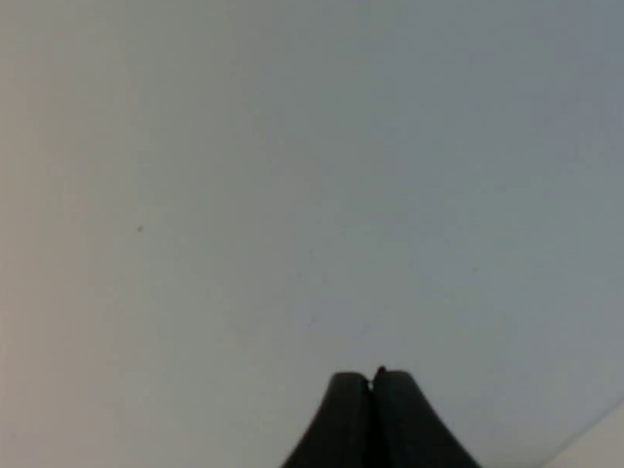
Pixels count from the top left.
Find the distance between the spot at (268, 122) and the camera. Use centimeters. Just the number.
54
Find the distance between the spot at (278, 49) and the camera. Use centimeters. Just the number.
52
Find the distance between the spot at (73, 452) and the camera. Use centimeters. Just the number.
69
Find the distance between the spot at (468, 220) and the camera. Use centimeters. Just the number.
54
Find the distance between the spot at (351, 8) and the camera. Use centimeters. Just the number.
49
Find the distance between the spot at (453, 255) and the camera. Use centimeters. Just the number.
55
